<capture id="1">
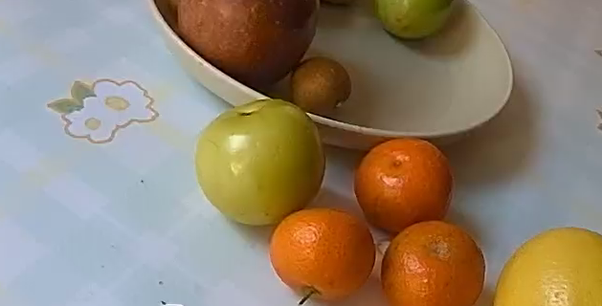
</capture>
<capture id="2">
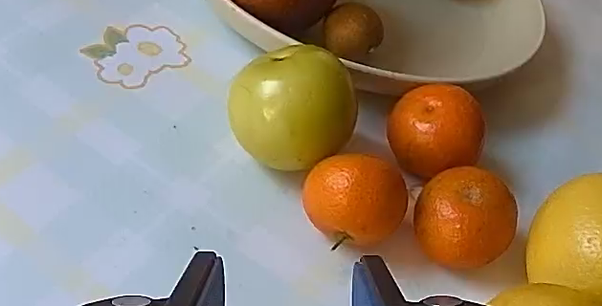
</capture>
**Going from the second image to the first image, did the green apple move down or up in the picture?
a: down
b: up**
a: down

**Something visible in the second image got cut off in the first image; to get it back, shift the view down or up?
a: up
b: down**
b: down

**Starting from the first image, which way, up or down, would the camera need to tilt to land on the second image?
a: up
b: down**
b: down

